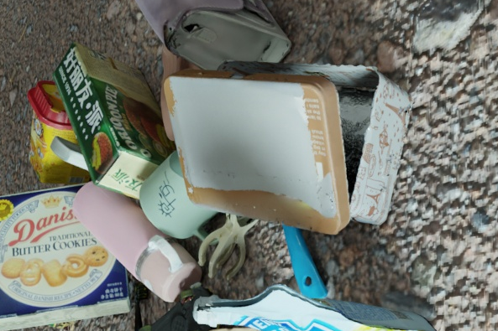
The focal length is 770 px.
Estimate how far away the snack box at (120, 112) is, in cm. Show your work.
Edges: (78, 43), (134, 199)
Actual size ~ 21.2 cm
Size in the image = sqrt((134 - 78)**2 + (199 - 43)**2) = 166 px
Depth = focal length * actual size / size in the image = 770 * 21.2 / 166 = 98.3 cm
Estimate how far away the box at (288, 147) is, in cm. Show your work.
Edges: (164, 121), (408, 121)
Actual size ~ 21.5 cm
Size in the image = 408 - 164 = 244 px
Depth = focal length * actual size / size in the image = 770 * 21.5 / 244 = 67.8 cm
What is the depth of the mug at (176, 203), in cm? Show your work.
Edges: (155, 169), (203, 238)
Actual size ~ 9.4 cm
Size in the image = sqrt((203 - 155)**2 + (238 - 169)**2) = 84 px
Depth = focal length * actual size / size in the image = 770 * 9.4 / 84 = 86.2 cm
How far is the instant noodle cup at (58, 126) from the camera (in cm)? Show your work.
Edges: (38, 81), (74, 184)
Actual size ~ 15.8 cm
Size in the image = sqrt((74 - 38)**2 + (184 - 81)**2) = 109 px
Depth = focal length * actual size / size in the image = 770 * 15.8 / 109 = 111.6 cm
